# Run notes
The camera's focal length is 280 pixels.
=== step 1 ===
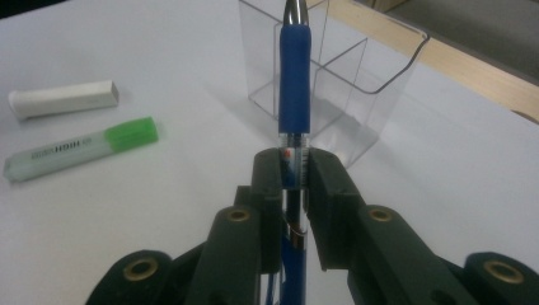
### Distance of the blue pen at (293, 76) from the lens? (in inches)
3.2 inches

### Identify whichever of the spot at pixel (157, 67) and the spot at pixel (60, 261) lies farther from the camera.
The spot at pixel (157, 67)

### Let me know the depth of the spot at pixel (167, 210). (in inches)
8.4 inches

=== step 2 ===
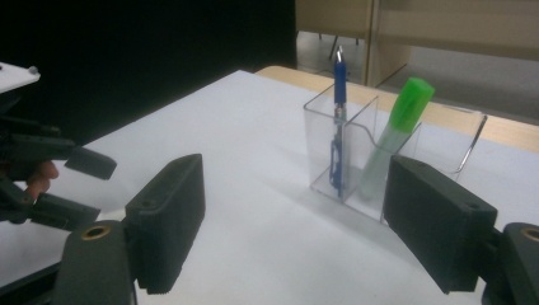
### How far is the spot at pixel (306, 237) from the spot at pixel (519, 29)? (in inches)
61.8 inches

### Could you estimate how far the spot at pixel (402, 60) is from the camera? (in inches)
78.7 inches

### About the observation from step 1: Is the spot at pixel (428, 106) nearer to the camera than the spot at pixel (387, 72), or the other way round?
The spot at pixel (387, 72)

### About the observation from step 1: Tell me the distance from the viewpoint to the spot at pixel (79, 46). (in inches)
13.5 inches

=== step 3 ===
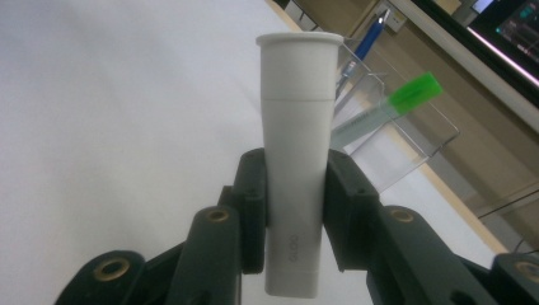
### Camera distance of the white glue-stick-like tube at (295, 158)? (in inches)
3.0 inches

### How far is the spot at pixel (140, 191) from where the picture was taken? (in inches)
6.9 inches

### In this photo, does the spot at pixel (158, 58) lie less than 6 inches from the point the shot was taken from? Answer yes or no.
No

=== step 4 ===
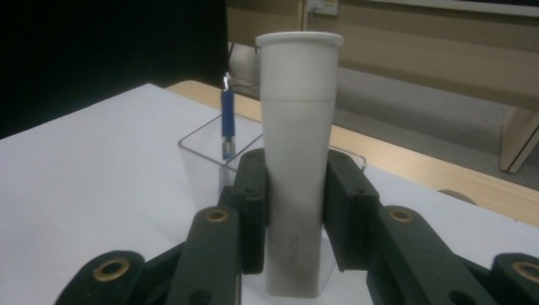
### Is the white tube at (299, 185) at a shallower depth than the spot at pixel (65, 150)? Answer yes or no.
Yes

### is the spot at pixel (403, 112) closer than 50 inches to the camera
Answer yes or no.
No

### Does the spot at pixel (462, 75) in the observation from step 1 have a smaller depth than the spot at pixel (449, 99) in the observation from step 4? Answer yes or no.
Yes

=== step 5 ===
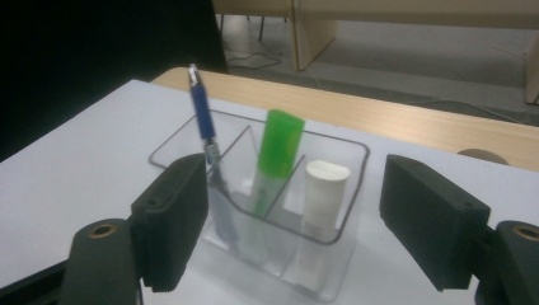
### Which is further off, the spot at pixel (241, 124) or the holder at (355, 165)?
The spot at pixel (241, 124)

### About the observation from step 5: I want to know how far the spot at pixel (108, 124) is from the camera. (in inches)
16.2 inches

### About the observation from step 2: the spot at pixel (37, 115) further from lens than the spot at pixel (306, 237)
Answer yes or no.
Yes

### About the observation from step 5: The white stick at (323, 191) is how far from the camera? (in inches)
6.4 inches

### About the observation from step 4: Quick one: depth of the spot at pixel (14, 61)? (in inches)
29.4 inches

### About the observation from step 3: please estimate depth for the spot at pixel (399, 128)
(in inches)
8.7 inches

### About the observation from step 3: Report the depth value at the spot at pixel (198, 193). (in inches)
7.7 inches

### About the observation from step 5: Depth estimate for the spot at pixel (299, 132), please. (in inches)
6.5 inches

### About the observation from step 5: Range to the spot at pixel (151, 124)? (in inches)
15.5 inches

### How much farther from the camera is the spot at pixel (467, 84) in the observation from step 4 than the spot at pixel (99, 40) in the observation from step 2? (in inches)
21.6 inches

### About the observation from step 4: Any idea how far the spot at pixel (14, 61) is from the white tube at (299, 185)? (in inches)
39.2 inches

